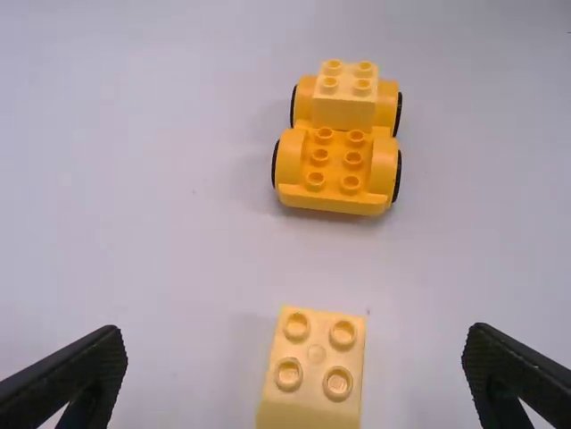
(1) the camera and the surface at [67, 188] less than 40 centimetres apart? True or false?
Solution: true
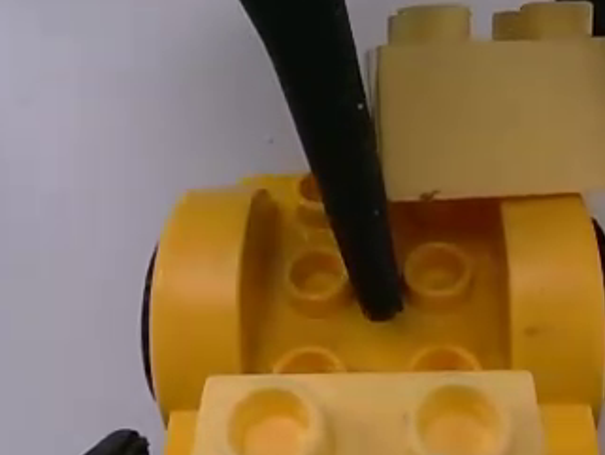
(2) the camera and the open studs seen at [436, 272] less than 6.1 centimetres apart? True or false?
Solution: false
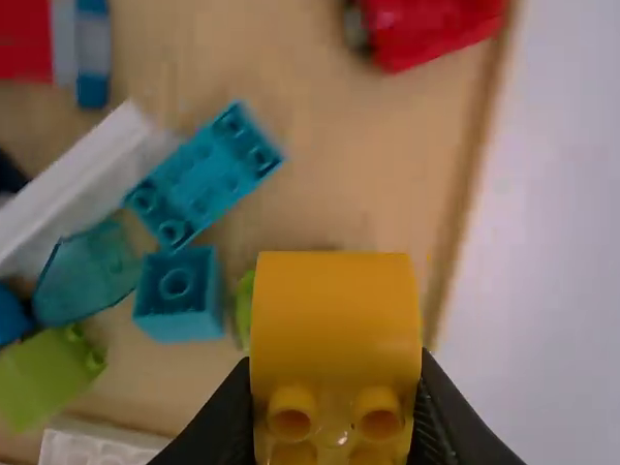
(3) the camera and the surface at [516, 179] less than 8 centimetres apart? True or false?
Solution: false
